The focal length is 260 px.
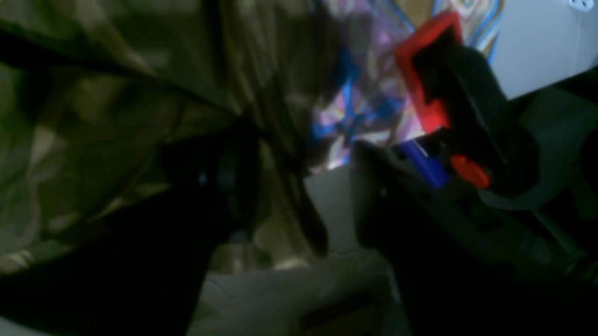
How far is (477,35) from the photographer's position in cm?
13.1

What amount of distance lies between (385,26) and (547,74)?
139 mm

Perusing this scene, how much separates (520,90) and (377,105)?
0.382 ft

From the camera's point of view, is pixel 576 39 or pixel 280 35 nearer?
pixel 280 35

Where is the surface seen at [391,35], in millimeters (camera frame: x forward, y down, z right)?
(114, -60, 41)

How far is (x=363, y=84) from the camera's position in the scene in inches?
4.78

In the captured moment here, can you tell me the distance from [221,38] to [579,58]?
0.758 feet

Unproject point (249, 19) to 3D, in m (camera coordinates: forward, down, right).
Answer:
(0.095, -0.056, -0.019)

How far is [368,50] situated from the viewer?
115mm

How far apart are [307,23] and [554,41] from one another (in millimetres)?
160

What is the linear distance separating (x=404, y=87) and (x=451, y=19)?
0.03 metres

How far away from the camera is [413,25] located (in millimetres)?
114

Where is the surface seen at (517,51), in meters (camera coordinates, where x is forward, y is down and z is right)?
(0.147, -0.068, 0.126)

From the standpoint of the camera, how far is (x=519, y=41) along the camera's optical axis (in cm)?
14.4

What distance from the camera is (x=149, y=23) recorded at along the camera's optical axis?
3.52 inches

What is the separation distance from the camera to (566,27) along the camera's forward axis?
149mm

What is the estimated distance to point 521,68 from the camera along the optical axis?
156 mm

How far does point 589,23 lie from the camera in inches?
6.04

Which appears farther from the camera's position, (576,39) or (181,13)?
(576,39)
